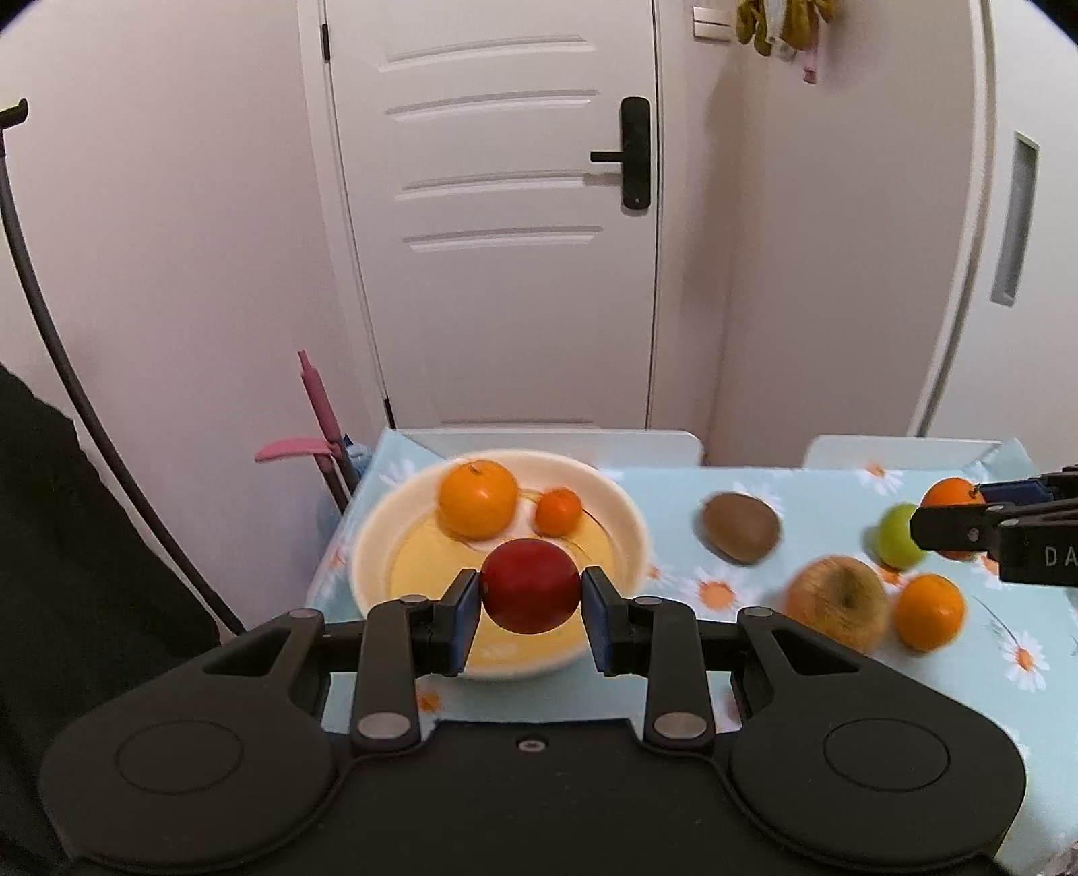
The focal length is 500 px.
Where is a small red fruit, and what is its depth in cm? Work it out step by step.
Pixel: (533, 587)
Edge pixels: (530, 538), (530, 635)
Size in pixels = 635 - 538 = 97 px
Actual size ≈ 2.9 cm
Depth = focal length × actual size / size in pixels = 500 × 2.9 / 97 = 14.9 cm
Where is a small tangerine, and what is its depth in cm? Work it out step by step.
Pixel: (558, 513)
Edge pixels: (535, 508), (581, 518)
Size in pixels = √((581 - 535)² + (518 - 508)²) = 47 px
Actual size ≈ 3.4 cm
Depth = focal length × actual size / size in pixels = 500 × 3.4 / 47 = 36.2 cm
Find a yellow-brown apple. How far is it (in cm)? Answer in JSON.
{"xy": [836, 600], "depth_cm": 24.5}
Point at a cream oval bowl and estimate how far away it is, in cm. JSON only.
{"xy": [378, 540], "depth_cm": 35.0}
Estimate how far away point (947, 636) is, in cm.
23.9
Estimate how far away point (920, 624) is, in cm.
24.8
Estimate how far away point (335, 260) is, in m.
1.163
